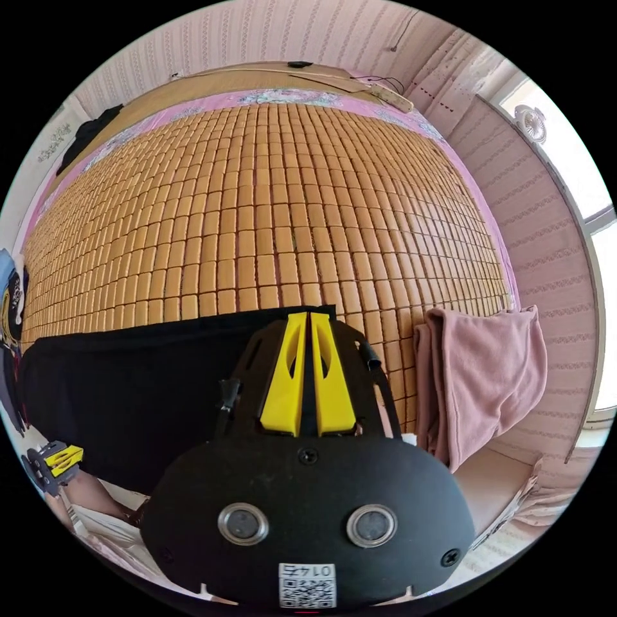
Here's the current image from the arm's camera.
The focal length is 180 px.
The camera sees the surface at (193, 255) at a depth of 17.4 centimeters.
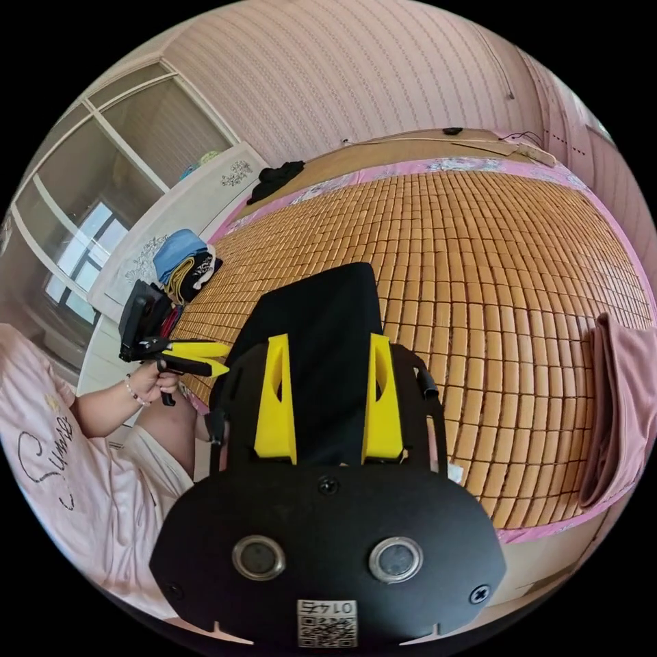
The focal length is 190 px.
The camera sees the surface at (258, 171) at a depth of 120.0 centimeters.
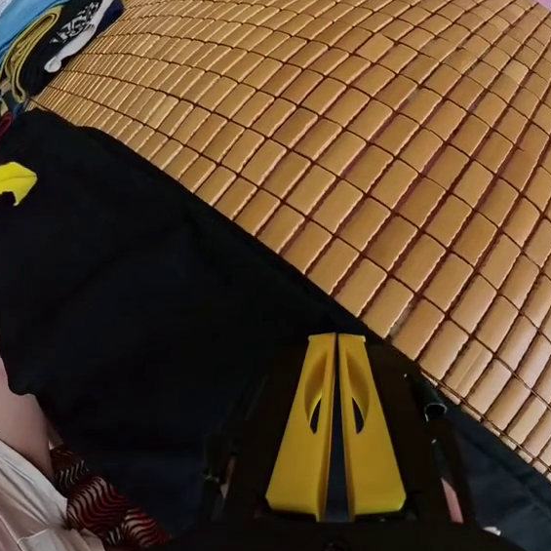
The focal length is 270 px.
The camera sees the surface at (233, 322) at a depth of 18.4 centimeters.
